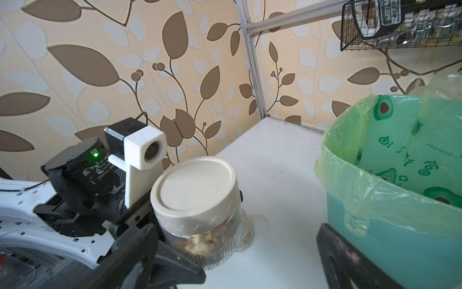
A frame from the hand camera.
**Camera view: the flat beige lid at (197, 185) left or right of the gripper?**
Left

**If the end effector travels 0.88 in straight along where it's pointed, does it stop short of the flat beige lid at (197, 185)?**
Yes

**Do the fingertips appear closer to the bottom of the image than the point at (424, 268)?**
No

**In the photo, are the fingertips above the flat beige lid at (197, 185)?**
No

